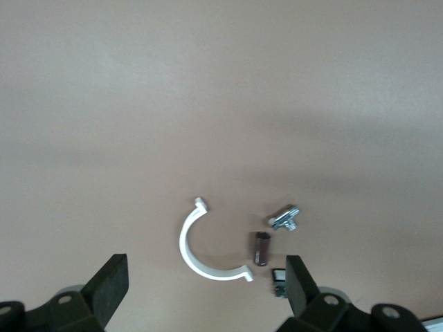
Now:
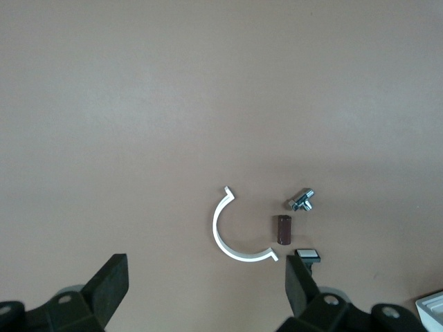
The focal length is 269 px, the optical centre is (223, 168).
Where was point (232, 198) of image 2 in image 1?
[205, 211]
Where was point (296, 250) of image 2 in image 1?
[273, 269]
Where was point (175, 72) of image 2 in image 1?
[139, 55]
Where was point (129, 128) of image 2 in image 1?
[83, 123]
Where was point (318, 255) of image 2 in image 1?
hidden
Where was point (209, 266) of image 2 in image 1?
[175, 280]
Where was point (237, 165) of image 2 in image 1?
[212, 174]
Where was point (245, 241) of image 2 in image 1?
[217, 257]
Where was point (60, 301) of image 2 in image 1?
on the gripper
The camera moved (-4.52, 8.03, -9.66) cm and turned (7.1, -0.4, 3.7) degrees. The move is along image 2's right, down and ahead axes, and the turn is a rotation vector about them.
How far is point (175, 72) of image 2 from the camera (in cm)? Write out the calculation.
Same point in image 1: (139, 55)
Lens distortion: small
Without the rotation = (139, 55) rotated by (-7.1, 0.4, -3.7) degrees = (139, 98)
Shift in x = 139 − 175 = -36 px
Pixels from centre = 139 − 223 = -84 px
Depth = (focal length × move right − pixels from centre × move ahead) / shift = (269 × (-4.52) − (-84) × (-9.66)) / (-36) = (-1215.88 − 811.44) / (-36) = -2027.32 / (-36) = 56.3 cm
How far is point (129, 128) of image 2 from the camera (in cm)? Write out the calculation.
Same point in image 1: (83, 123)
Lens distortion: small
Without the rotation = (83, 123) rotated by (-7.1, 0.4, -3.7) degrees = (85, 166)
Shift in x = 85 − 129 = -44 px
Pixels from centre = 85 − 223 = -138 px
Depth = (focal length × move right − pixels from centre × move ahead) / shift = (269 × (-4.52) − (-138) × (-9.66)) / (-44) = (-1215.88 − 1333.08) / (-44) = -2548.96 / (-44) = 57.9 cm
